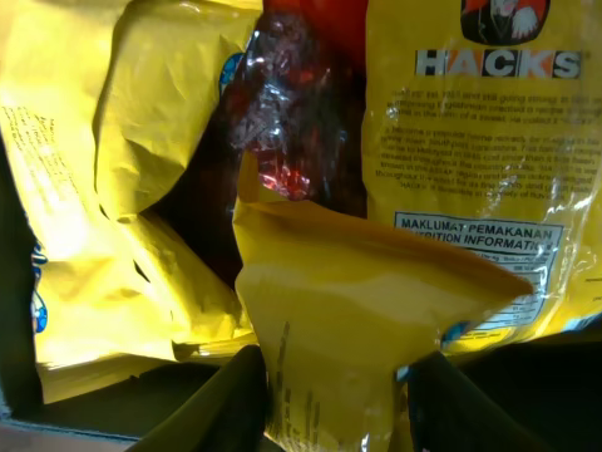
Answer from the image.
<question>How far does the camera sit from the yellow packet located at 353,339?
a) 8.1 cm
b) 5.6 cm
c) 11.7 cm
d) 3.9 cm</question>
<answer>a) 8.1 cm</answer>
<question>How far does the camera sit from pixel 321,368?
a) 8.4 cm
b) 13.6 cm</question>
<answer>a) 8.4 cm</answer>
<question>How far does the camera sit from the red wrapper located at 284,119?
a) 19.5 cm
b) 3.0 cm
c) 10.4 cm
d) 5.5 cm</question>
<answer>c) 10.4 cm</answer>
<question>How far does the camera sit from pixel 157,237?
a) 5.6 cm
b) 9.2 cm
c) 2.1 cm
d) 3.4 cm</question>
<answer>b) 9.2 cm</answer>
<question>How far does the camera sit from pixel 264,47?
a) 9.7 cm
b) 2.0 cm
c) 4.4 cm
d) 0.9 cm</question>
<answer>a) 9.7 cm</answer>
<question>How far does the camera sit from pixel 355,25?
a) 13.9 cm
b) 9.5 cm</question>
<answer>b) 9.5 cm</answer>
